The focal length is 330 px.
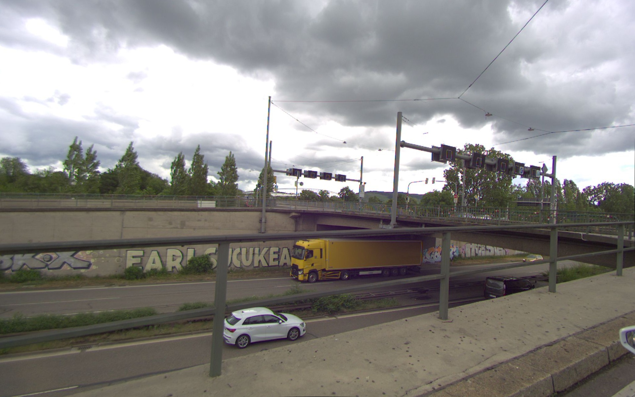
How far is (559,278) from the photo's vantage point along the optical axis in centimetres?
3752

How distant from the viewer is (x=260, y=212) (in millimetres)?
35315

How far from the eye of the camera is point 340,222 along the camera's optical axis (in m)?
34.0

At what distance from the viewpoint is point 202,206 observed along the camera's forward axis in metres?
32.2

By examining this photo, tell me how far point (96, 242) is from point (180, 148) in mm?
16648

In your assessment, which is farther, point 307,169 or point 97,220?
point 307,169

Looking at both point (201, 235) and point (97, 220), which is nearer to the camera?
point (97, 220)

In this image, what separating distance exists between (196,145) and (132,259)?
2339 centimetres

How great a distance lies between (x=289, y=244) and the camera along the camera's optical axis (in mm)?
37103

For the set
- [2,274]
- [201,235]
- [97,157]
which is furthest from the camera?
[97,157]

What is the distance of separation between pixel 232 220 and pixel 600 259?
94.9ft

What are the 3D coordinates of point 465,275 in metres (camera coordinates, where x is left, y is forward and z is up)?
(-16.86, 37.83, -8.30)

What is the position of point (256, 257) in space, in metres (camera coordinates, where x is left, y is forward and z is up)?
(6.80, 35.08, -5.87)

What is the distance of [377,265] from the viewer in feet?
120

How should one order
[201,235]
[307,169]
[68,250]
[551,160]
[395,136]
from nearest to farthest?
[395,136] → [68,250] → [201,235] → [551,160] → [307,169]

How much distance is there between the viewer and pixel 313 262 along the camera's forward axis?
3155cm

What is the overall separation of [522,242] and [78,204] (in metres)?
38.5

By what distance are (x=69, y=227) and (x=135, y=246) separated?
513cm

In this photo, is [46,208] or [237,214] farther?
[237,214]

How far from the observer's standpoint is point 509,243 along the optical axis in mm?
19231

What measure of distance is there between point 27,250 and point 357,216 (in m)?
27.4

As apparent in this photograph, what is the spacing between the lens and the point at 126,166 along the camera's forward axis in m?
37.8

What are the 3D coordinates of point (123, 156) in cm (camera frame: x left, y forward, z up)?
(2299, 3817, 494)
